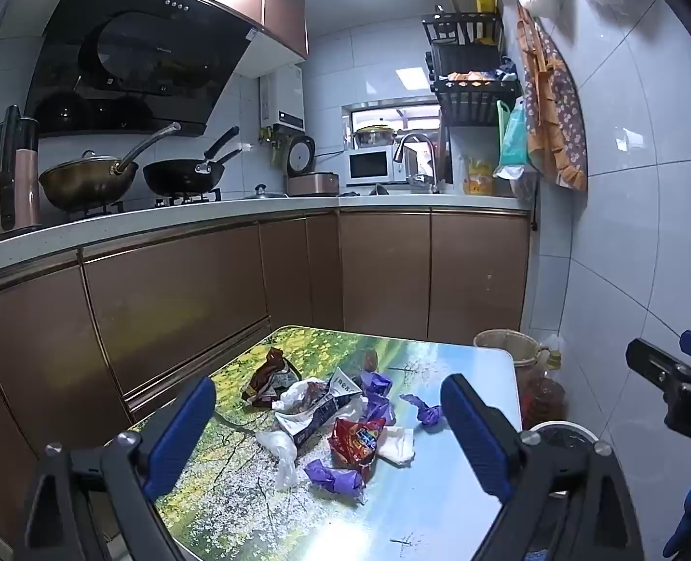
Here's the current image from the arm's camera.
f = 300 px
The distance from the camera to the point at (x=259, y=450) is 349 mm.
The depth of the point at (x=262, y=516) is 241 mm.
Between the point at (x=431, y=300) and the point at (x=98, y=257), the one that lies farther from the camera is the point at (x=431, y=300).
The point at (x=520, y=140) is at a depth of 846 mm.
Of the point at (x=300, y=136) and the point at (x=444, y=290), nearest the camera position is the point at (x=444, y=290).
